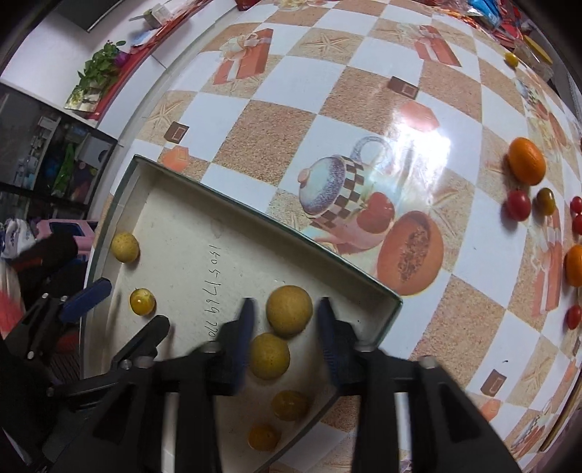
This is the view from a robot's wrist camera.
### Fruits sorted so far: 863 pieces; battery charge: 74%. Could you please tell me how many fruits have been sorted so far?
863 pieces

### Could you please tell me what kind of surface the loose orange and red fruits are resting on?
A table with a checkered covering

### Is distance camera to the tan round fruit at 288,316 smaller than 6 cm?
no

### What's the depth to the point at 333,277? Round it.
13 cm

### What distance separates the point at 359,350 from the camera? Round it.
7 cm

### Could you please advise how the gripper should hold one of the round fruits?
Gently, without squeezing hard

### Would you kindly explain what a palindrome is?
A palindrome is a word or phrase that reads the same forwards and backwards, such as "level".

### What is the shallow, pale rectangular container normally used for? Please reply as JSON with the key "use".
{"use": "holding or carrying items"}

